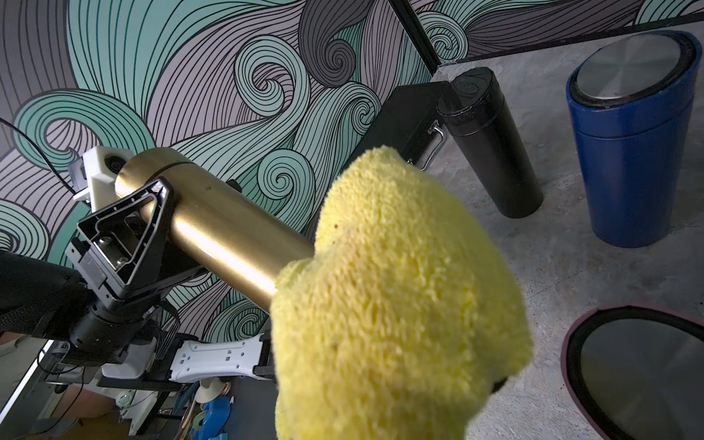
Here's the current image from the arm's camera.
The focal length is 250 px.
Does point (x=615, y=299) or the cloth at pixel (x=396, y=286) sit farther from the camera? point (x=615, y=299)
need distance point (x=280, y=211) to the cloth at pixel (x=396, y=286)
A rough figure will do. 69 centimeters
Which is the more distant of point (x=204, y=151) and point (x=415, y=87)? point (x=415, y=87)
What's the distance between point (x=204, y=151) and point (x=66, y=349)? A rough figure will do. 42 centimeters
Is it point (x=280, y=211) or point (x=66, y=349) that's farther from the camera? point (x=280, y=211)
